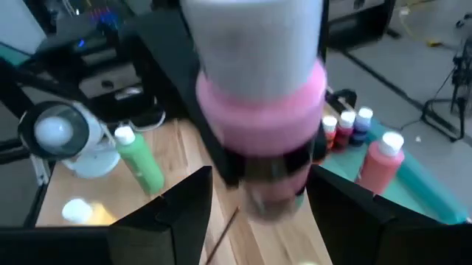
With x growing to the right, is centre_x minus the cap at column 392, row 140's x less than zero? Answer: yes
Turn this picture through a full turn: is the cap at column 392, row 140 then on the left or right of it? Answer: right
